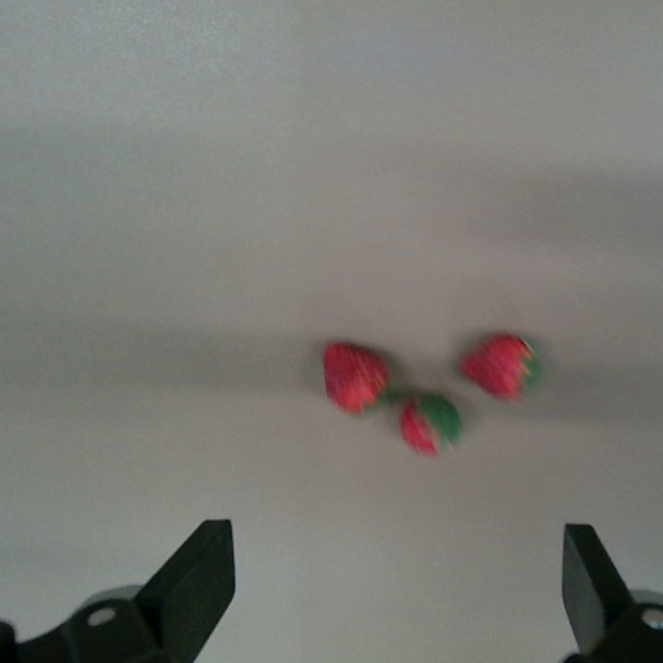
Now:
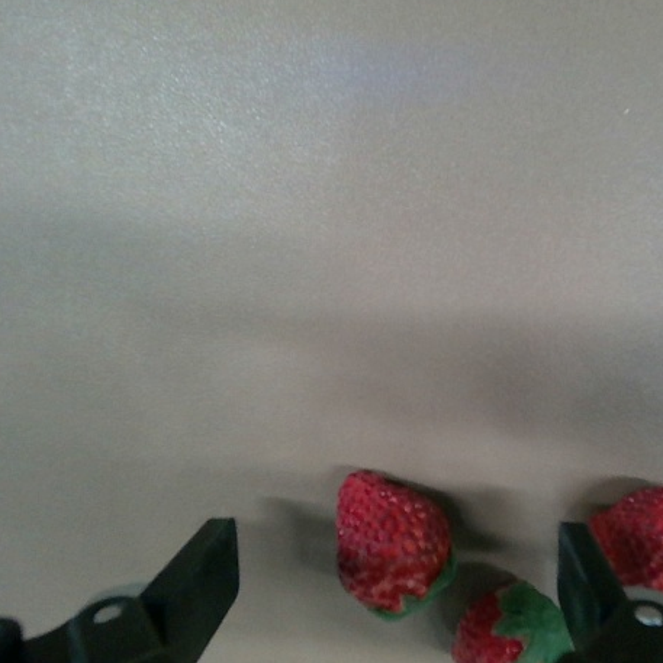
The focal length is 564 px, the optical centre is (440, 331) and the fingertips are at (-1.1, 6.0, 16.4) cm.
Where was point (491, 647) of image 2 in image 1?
[414, 428]
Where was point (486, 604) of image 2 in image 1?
[410, 407]
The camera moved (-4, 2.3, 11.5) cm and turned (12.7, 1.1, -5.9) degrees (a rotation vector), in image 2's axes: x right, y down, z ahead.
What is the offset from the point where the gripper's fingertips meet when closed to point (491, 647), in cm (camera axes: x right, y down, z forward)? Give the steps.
Same point in image 1: (414, 428)
Lens distortion: small
Corrected for the turn = (414, 428) rotated by (-12.7, -1.1, 5.9) degrees = (384, 560)
Disparity in x = 384 - 491 = -107 px
Pixels from centre = 384 - 440 = -56 px
Depth = (focal length * move right - pixels from centre * move ahead) / disparity = (564 * (-4) - (-56) * 11.5) / (-107) = (-2256 - (-644)) / (-107) = -1612 / (-107) = 15.1 cm
Right of the camera = (x - centre x) * depth / focal length = (491 - 440) * 15.1 / 564 = 1.4 cm
Down from the camera = (y - centre y) * depth / focal length = (647 - 331) * 15.1 / 564 = 8.5 cm
From the fingertips = (right, down, depth) - fingertips = (1.4, 8.5, 15.1) - (-1.1, 6.0, 16.4) = (2.5, 2.5, -1.3) cm
Between the fingers? no
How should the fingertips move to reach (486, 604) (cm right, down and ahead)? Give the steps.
Same point in image 1: (410, 407)
Lens distortion: small
Corrected for the turn = (410, 407) rotated by (-12.7, -1.1, 5.9) degrees = (382, 536)
Disparity in x = 382 - 486 = -104 px
Pixels from centre = 382 - 440 = -58 px
Depth = (focal length * move right - pixels from centre * move ahead) / disparity = (564 * (-4) - (-58) * 11.5) / (-104) = (-2256 - (-667)) / (-104) = -1589 / (-104) = 15.3 cm
Right of the camera = (x - centre x) * depth / focal length = (486 - 440) * 15.3 / 564 = 1.2 cm
Down from the camera = (y - centre y) * depth / focal length = (604 - 331) * 15.3 / 564 = 7.4 cm
From the fingertips = (right, down, depth) - fingertips = (1.2, 7.4, 15.3) - (-1.1, 6.0, 16.4) = (2.3, 1.4, -1.1) cm
Between the fingers? maybe
